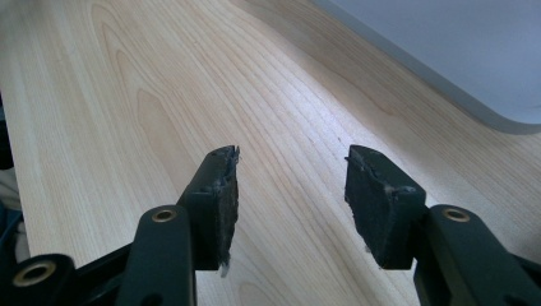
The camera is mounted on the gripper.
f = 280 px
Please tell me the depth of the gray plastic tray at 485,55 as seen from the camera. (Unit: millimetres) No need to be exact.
157 mm, roughly.
